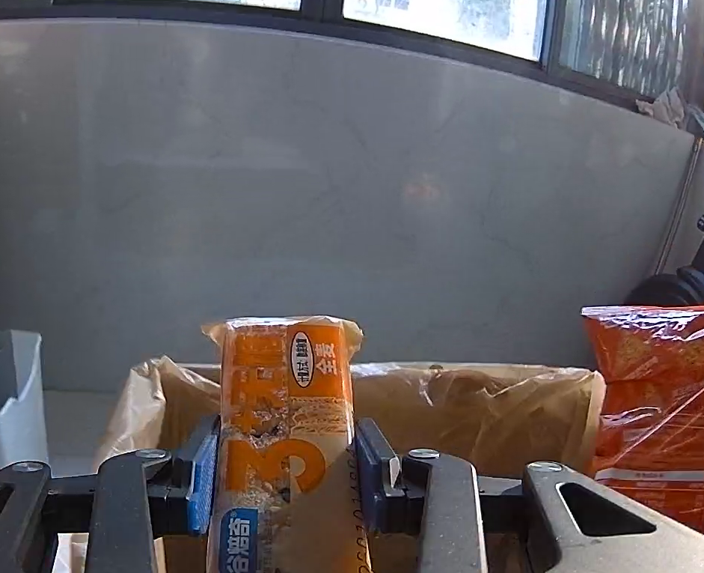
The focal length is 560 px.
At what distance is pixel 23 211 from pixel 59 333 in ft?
1.118

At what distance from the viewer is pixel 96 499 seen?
7.8 cm

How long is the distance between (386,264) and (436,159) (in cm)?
31.5

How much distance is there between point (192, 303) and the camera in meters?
1.402

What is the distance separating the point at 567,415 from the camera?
0.337 metres

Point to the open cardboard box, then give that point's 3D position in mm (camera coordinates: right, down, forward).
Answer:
[476,411], at (78, 76, 334)

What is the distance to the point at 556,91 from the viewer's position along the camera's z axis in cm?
147.6

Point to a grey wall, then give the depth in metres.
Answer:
(371,208), 1.450 metres

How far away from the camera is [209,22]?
119.7 centimetres

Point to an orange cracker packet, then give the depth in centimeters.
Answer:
(286, 449), 13.0 centimeters

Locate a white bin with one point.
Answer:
[8, 397]

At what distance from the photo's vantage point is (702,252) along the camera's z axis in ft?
4.678

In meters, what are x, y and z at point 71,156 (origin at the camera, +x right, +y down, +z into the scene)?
(-0.657, -0.313, 1.180)

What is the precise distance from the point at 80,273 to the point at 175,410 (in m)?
1.165

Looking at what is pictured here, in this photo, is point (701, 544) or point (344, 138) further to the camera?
point (344, 138)

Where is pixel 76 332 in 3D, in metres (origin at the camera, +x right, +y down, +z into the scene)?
(-0.717, 0.118, 1.334)

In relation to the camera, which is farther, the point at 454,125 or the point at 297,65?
the point at 454,125

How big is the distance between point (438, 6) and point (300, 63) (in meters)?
0.501

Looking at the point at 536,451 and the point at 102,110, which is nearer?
the point at 536,451

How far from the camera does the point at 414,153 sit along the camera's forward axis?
142.8 centimetres

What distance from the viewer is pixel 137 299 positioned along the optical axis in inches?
53.26
